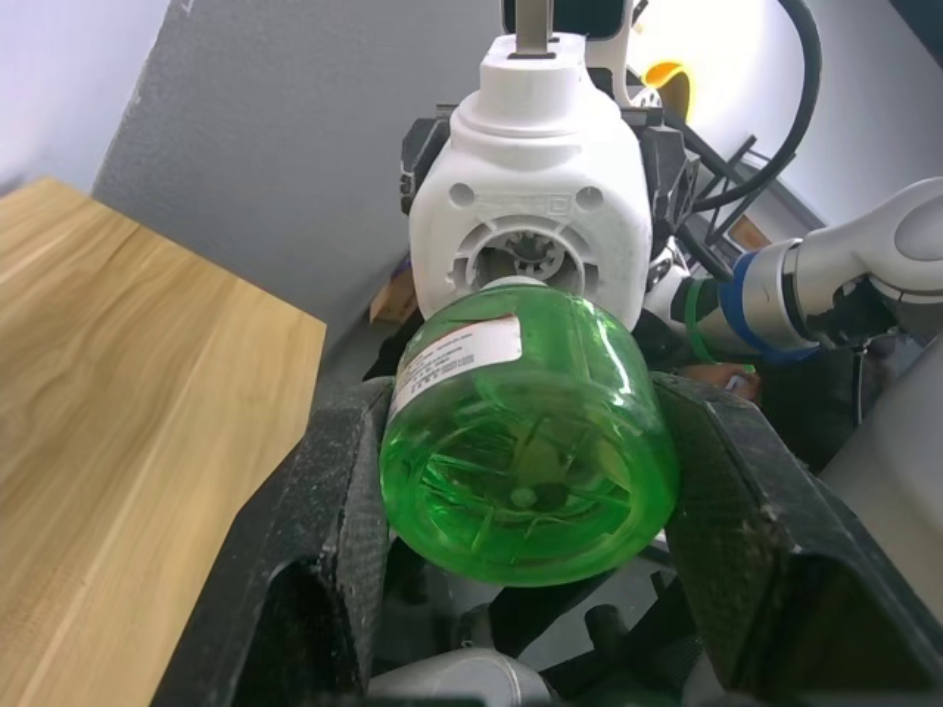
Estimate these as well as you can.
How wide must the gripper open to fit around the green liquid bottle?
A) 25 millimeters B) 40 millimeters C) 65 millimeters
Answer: B
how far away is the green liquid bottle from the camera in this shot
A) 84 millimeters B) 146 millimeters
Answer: A
